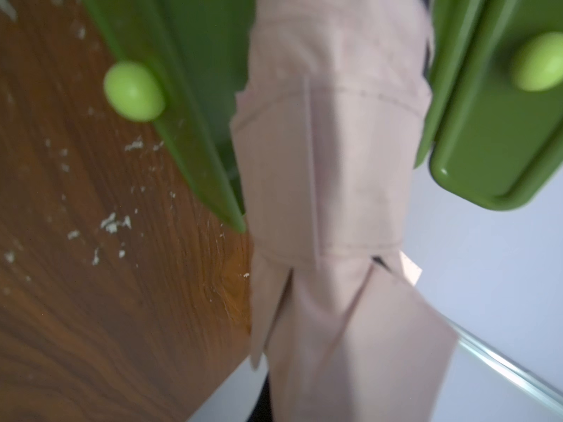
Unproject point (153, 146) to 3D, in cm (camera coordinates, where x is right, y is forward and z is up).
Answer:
(-10.0, 19.8, 4.8)

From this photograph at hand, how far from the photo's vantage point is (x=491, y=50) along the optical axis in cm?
11.1

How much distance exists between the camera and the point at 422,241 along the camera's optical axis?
518 mm

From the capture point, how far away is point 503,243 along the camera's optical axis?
1.376 feet

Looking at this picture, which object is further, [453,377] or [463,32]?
[453,377]

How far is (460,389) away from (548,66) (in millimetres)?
626

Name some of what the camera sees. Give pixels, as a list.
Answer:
- pink umbrella (327, 164)

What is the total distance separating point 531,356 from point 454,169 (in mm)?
602

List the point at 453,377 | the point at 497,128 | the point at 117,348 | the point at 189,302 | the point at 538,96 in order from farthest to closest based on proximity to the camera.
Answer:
the point at 453,377 > the point at 189,302 > the point at 117,348 > the point at 497,128 > the point at 538,96

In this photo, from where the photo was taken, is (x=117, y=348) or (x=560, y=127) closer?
(x=560, y=127)

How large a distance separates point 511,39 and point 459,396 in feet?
2.074

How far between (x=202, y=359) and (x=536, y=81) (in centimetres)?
46.2

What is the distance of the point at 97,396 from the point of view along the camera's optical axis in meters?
0.254

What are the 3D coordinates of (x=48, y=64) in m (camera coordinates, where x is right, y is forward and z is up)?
(-0.123, 0.139, 0.073)

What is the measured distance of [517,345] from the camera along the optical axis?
0.466 meters

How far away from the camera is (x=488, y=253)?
441mm

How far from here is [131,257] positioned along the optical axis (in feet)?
0.719

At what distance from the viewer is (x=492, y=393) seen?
1.529 feet
